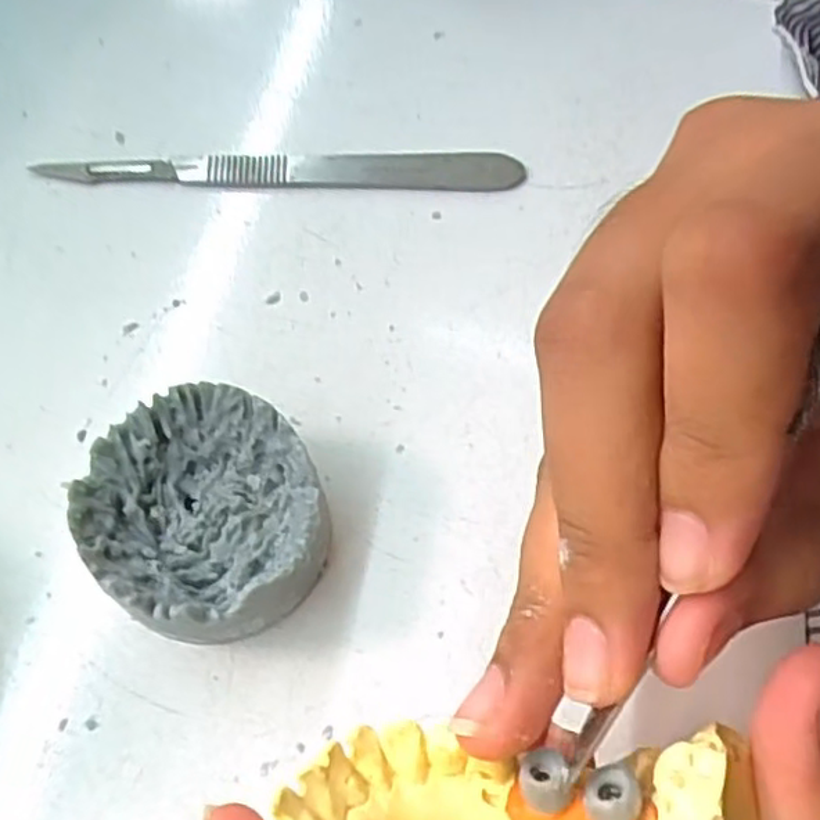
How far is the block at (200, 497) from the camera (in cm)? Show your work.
Edge pixels: (67, 516), (330, 517)
Real size ≈ 5.8 cm
Size in pixels = sqrt((330 - 67)^2 + (517 - 516)^2) = 263 px
Focal length ≈ 840 px
Depth = focal length * real size / size in pixels = 840 * 5.8 / 263 = 18.5 cm
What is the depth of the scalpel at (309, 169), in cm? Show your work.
Edge pixels: (31, 172), (528, 172)
Real size ≈ 14.5 cm
Size in pixels = 528 - 31 = 497 px
Depth = focal length * real size / size in pixels = 840 * 14.5 / 497 = 24.5 cm
